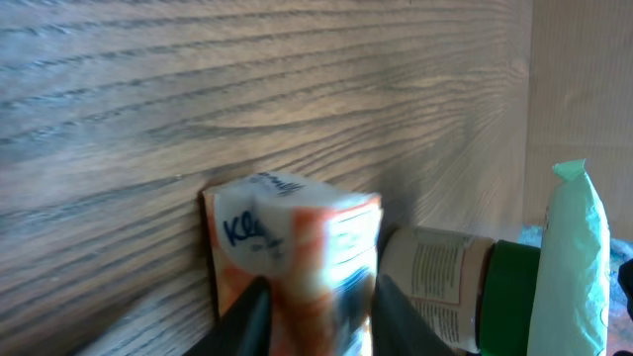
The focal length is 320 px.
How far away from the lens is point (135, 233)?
89 millimetres

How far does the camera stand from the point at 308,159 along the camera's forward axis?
14.5 cm

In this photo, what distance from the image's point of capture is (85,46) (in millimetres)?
77

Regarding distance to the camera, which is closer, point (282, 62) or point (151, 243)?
point (151, 243)

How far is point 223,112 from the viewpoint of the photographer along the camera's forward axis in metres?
0.109

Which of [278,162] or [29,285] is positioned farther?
[278,162]

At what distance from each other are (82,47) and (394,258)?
0.179 metres

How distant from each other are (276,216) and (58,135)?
0.054 metres

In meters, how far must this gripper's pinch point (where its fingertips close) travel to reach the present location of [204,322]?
0.043

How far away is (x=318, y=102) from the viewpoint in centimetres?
14.8

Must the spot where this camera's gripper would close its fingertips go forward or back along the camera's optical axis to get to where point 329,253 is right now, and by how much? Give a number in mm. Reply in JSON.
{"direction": "back", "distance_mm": 17}

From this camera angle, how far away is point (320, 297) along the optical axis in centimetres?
7.9

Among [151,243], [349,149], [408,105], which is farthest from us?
[408,105]

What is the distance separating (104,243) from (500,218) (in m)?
0.600

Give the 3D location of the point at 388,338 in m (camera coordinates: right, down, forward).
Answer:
(0.017, 0.038, 0.076)

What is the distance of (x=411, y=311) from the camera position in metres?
0.071

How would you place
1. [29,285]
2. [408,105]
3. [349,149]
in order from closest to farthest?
[29,285]
[349,149]
[408,105]

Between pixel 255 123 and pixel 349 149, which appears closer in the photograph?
pixel 255 123

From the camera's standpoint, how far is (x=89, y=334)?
0.270ft

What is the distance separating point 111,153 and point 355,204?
0.213 feet

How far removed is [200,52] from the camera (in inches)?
3.96

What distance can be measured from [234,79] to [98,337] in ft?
0.283

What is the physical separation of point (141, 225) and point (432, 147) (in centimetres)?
23.4

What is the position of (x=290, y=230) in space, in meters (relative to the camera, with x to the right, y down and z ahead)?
(-0.007, 0.013, 0.081)

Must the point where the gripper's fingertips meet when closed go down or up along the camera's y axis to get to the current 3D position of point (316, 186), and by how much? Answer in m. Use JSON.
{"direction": "up", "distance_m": 0.031}

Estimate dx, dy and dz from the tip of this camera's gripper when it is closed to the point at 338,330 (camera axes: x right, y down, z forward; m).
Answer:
(0.006, 0.005, -0.015)

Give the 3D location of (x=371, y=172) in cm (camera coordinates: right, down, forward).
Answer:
(3.2, -0.4, 19.1)
